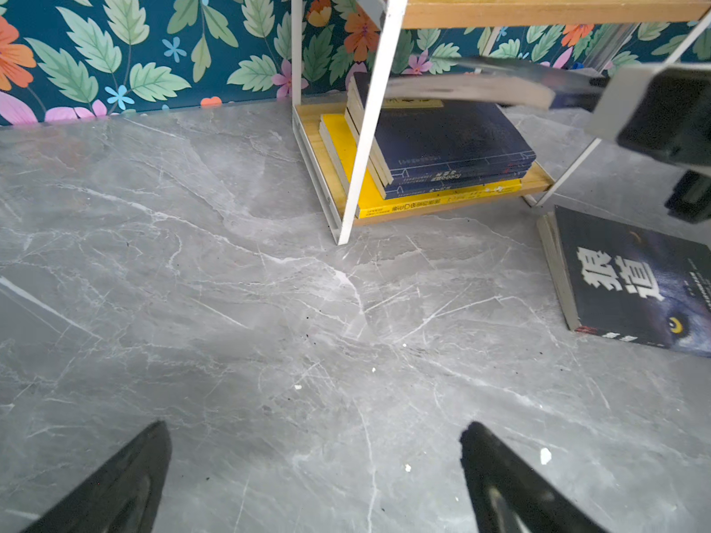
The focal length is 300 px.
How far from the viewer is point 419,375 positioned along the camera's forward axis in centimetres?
27.8

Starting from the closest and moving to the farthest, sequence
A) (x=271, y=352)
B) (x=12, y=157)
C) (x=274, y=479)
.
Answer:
(x=274, y=479) < (x=271, y=352) < (x=12, y=157)

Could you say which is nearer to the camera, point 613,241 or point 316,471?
point 316,471

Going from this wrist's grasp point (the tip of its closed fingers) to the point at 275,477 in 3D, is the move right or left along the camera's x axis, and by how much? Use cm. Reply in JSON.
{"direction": "left", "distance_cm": 4.9}

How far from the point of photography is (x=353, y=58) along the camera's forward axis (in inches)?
19.48

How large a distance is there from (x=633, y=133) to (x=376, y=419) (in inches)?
9.11

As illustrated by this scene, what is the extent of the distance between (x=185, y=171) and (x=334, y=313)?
0.254m

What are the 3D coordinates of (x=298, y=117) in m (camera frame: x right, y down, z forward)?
(-0.078, -0.185, 0.390)

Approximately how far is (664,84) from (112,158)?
48.0cm

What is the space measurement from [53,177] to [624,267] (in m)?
0.675

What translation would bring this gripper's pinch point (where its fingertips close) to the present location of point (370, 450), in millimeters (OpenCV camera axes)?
(22, 85, 143)

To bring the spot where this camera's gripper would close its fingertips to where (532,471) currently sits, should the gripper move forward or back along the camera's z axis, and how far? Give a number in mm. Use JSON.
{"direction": "back", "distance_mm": 19}

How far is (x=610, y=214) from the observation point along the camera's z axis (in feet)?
1.546

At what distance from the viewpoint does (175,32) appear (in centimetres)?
36.4

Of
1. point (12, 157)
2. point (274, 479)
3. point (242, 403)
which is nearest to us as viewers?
point (274, 479)

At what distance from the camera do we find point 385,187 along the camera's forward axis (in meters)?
0.311

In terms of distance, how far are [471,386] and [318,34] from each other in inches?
19.08

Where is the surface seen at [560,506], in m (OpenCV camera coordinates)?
(0.042, 0.046, 0.066)

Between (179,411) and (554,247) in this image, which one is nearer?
(179,411)

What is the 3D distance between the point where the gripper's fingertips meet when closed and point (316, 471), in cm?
16.0

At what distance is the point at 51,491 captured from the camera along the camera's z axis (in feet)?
0.588

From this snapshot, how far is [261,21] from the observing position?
15.77 inches

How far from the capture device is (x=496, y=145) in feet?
1.159

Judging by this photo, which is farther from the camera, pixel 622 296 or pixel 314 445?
pixel 622 296

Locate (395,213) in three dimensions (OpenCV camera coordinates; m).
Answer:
(0.040, -0.053, 0.327)

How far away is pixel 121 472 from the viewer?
0.066 metres

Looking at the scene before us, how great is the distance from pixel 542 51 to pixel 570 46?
0.269 feet
